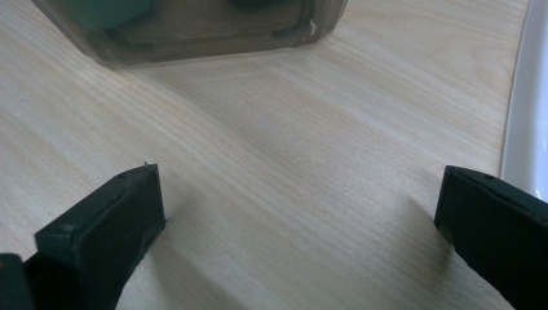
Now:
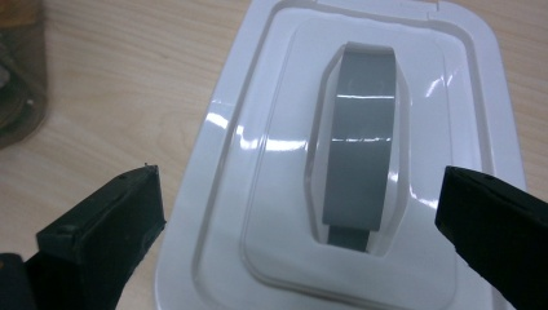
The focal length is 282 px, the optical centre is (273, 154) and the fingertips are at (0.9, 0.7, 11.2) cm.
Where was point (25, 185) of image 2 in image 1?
[322, 91]
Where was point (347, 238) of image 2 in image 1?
out of view
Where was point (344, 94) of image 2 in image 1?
out of view
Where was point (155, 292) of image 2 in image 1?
out of view
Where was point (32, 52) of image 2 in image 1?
out of view
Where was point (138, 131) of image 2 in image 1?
[447, 58]
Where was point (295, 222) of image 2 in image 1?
out of view
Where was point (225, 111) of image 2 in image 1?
out of view
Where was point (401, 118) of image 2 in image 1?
out of view
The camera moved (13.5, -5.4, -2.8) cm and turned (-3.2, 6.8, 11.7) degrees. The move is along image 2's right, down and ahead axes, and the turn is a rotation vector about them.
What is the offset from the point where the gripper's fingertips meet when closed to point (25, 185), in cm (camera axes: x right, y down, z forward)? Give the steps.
Match in image 1: (322, 91)
Lens distortion: small
With the camera's turn undone = (322, 91) rotated by (3.2, -6.8, -11.7) degrees = (273, 70)
Parallax in x = 273 - 25 = 248 px
Pixels from centre = 273 - 273 = 0 px
Depth = (focal length × move right - pixels from centre × move ahead) / parallax = (282 × 13.5 - 0 × (-2.8)) / 248 = (3807 - 0) / 248 = 3807 / 248 = 15.4 cm
Right of the camera ≈ -13.7 cm
Down from the camera ≈ 1.7 cm
Offset = (right, down, depth) - fingertips = (-13.7, 1.7, 15.4) - (0.9, 0.7, 11.2) = (-14.6, 1.0, 4.2) cm
Between the fingers? no
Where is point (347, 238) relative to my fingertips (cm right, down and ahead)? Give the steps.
Match in image 1: out of view, so can't triangulate
Depth ≈ 13.4 cm
Right of the camera = (x - centre x) × depth / focal length = (347 - 273) × 13.4 / 282 = 3.5 cm
Down from the camera = (y - centre y) × depth / focal length = (238 - 154) × 13.4 / 282 = 4.0 cm
Offset = (right, down, depth) - fingertips = (3.5, 4.0, 13.4) - (0.9, 0.7, 11.2) = (2.6, 3.3, 2.2) cm
Between the fingers? no
